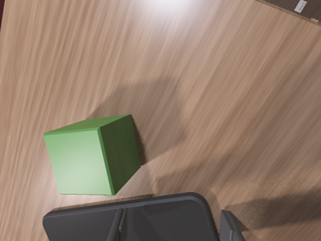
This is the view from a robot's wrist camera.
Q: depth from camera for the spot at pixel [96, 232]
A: Approximately 16.4 cm.
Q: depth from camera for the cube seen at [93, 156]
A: Approximately 10.9 cm.
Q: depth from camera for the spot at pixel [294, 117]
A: Approximately 11.1 cm.
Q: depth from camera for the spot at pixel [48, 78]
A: Approximately 15.5 cm.
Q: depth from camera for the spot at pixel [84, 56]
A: Approximately 14.1 cm.
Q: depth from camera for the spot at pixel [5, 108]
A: Approximately 17.6 cm.
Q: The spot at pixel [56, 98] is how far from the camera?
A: Approximately 15.7 cm.
